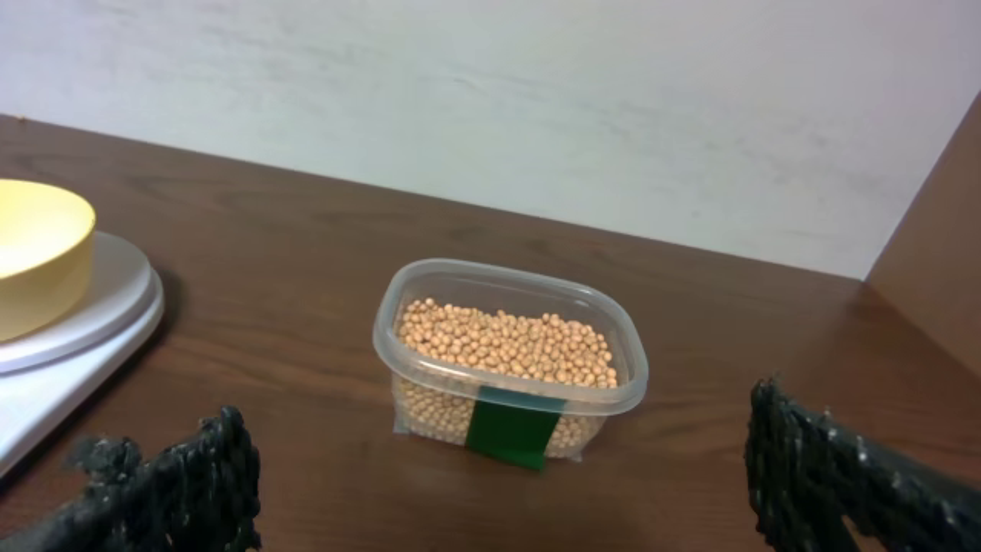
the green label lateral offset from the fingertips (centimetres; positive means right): +1.2
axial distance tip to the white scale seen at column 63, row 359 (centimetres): 15.1
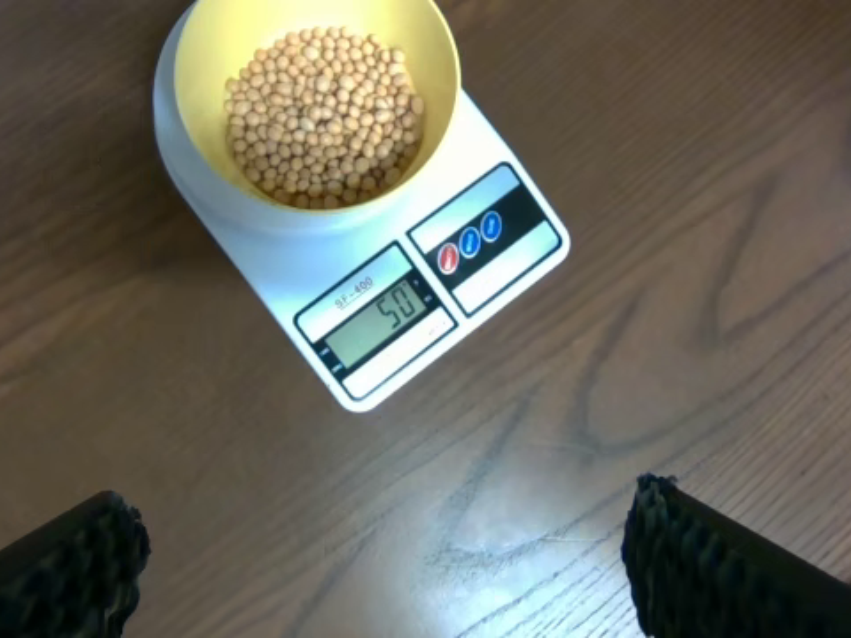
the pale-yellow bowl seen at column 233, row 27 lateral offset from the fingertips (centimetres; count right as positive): -6.9
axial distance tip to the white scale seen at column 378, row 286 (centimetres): 20.3
